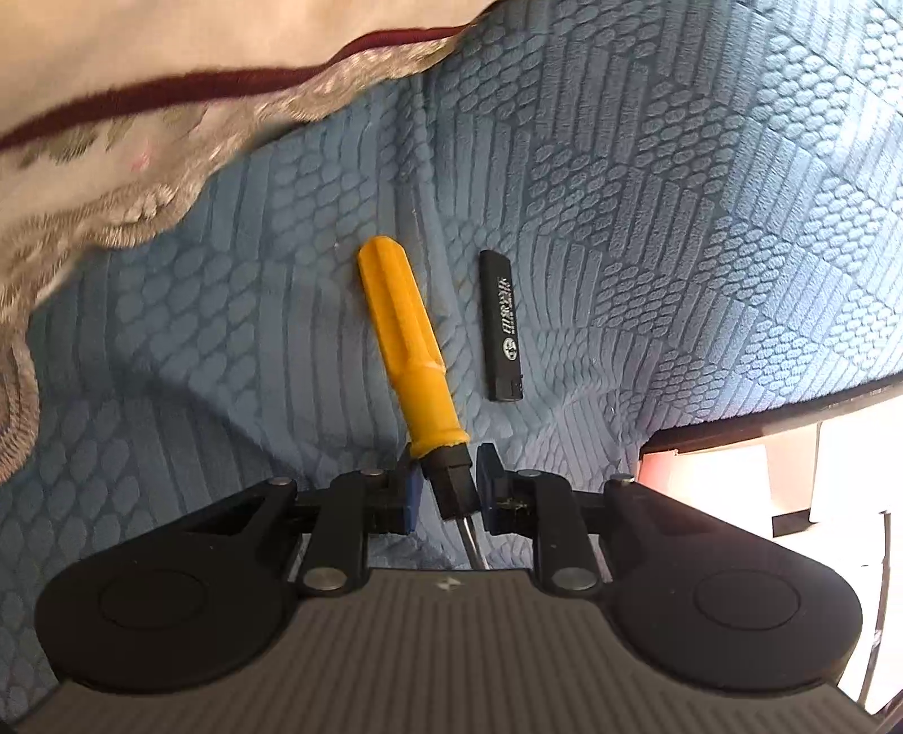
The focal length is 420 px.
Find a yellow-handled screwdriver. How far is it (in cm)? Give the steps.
Pixel: (406, 337)
Endpoints: (402, 410), (450, 396)
Size in the image = sqrt((450 - 402)^2 + (410 - 396)^2) = 50 px
Real size: about 1.6 cm
Distance = focal length * real size / size in the image = 420 * 1.6 / 50 = 13.4 cm
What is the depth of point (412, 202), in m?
0.19
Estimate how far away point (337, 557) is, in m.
0.07
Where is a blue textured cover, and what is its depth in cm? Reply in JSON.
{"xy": [684, 177], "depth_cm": 20.1}
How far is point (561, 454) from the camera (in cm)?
25.3
